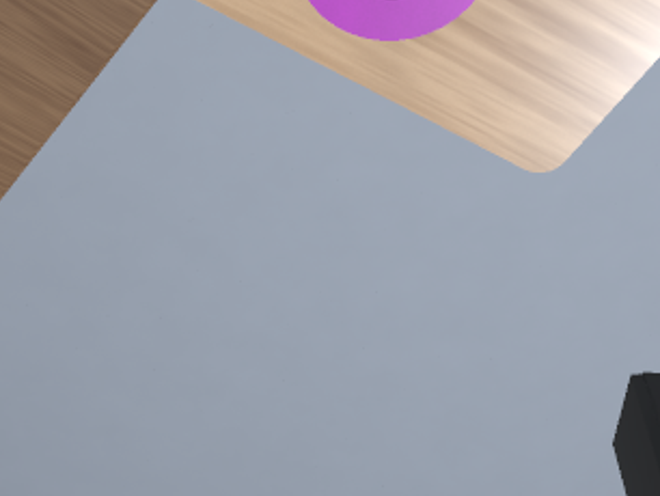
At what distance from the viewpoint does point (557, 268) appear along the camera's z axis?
1.74 meters

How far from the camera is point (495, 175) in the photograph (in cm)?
164.5

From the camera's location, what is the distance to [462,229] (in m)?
1.70

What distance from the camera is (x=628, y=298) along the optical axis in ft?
5.84
